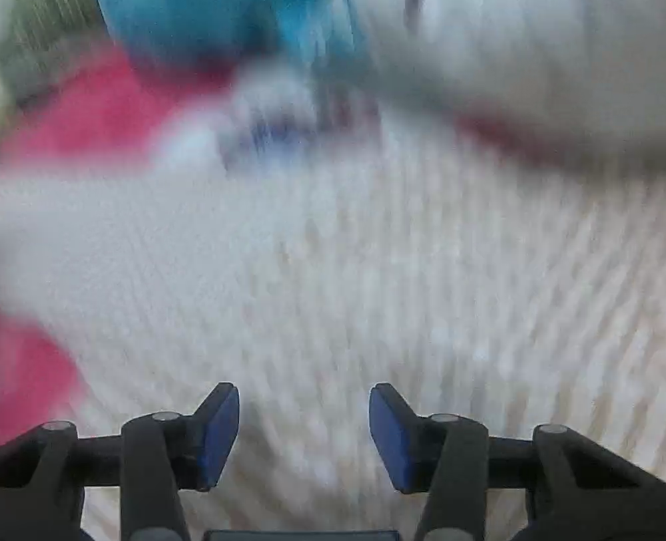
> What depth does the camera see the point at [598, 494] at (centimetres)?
6.3 centimetres
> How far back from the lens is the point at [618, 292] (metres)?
0.160 metres
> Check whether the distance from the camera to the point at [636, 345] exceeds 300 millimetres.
no
